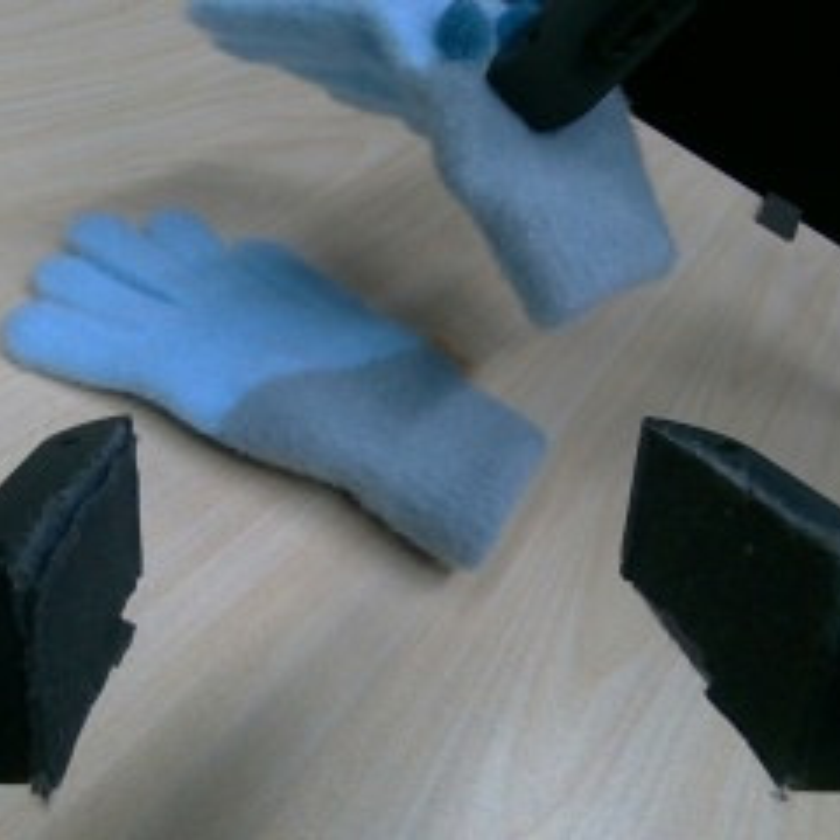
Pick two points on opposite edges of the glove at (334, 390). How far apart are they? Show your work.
True size ≈ 13.1 cm
Edges: (50, 259), (527, 479)
Size in pixels = sqrt((527 - 50)^2 + (479 - 259)^2) = 525 px
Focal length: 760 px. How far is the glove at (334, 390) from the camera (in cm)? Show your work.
Depth = focal length * true size / size in pixels = 760 * 13.1 / 525 = 19.0 cm
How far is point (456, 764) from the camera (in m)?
0.15
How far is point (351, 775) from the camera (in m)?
0.14
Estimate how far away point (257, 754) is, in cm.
13.6
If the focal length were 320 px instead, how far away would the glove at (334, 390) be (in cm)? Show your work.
Depth = focal length * true size / size in pixels = 320 * 13.1 / 525 = 8.0 cm
